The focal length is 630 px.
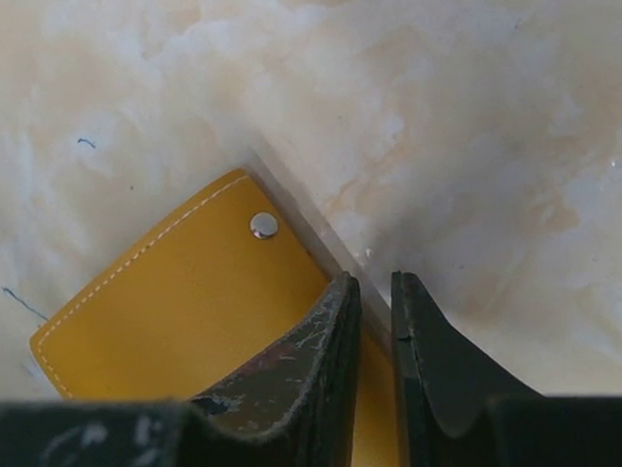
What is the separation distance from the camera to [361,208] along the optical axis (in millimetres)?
151

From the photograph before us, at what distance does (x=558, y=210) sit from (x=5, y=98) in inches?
6.45

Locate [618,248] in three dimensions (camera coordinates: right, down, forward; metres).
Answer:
(0.064, 0.003, 0.125)

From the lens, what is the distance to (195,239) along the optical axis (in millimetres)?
156

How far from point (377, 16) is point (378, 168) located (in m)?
0.03

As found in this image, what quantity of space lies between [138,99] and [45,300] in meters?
0.08

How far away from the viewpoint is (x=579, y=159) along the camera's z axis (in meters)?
0.12

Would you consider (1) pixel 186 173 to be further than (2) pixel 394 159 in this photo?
Yes

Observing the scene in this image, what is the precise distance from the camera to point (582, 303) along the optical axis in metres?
0.13

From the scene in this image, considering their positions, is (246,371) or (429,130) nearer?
(246,371)

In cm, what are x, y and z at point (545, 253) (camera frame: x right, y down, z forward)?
(5.1, 0.5, 13.3)

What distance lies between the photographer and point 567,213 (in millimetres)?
128

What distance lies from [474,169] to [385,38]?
0.115 feet

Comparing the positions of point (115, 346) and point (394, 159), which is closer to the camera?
point (394, 159)

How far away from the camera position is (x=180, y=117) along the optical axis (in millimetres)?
169

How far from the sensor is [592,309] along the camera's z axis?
131 mm

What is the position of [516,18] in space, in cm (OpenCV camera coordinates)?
(4.2, -4.4, 12.2)

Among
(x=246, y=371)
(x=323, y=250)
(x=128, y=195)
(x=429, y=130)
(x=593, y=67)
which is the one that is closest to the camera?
(x=246, y=371)

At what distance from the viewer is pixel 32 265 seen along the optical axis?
214 mm

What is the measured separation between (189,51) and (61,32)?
0.142 feet

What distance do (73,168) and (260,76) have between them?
7.1 cm

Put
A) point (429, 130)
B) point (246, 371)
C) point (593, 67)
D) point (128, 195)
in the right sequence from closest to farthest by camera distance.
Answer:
point (246, 371)
point (593, 67)
point (429, 130)
point (128, 195)

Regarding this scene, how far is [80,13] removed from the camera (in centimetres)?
17.5
